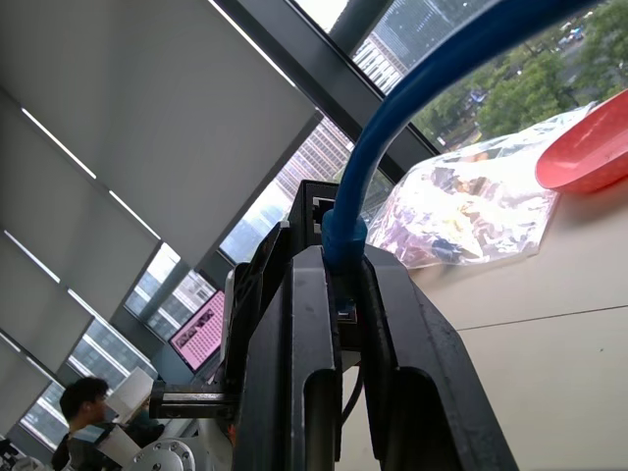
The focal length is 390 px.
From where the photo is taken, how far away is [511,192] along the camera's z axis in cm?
48.3

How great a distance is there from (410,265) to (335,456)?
19.16 inches

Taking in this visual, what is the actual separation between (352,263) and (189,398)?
10.5 centimetres

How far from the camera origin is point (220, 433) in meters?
0.210

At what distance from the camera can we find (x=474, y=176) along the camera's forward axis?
1.785 feet

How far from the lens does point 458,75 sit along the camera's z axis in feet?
0.183

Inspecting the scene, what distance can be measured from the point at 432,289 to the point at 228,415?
1.312ft

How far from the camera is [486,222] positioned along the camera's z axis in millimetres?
481

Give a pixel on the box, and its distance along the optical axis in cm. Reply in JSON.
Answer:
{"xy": [320, 202], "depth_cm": 13.7}

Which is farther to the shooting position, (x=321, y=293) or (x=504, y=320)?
(x=504, y=320)

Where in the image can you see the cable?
(412,108)

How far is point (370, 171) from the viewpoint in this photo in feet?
0.234

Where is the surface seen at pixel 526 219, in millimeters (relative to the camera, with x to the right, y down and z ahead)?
(249, -18, 441)

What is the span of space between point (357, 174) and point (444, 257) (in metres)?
0.455

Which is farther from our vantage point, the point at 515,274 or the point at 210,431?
the point at 515,274

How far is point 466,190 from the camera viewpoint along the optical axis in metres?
0.537

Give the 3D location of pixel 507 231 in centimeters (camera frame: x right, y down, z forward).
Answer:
(23.2, -0.5, 45.0)

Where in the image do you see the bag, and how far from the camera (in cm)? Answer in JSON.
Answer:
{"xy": [470, 210], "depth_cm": 51.0}

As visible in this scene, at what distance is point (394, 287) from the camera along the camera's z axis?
7.3 cm
